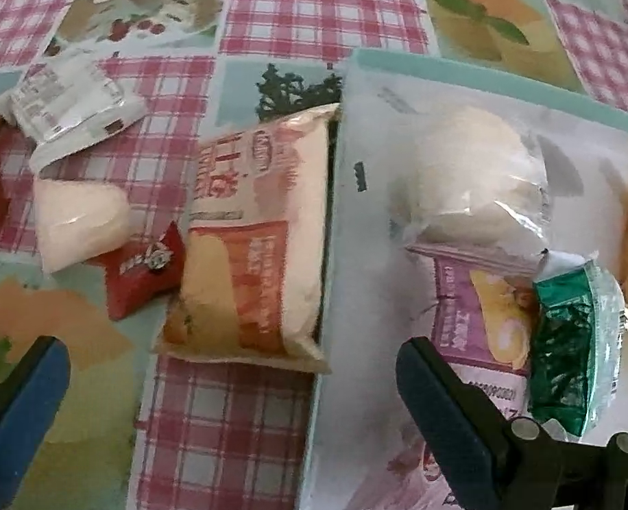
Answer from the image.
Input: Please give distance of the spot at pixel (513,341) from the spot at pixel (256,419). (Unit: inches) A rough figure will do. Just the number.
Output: 4
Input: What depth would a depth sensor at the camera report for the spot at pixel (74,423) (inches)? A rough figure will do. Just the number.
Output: 6
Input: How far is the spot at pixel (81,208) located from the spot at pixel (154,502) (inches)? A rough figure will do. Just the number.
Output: 5
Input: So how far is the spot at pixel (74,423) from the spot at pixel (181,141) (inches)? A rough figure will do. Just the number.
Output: 5
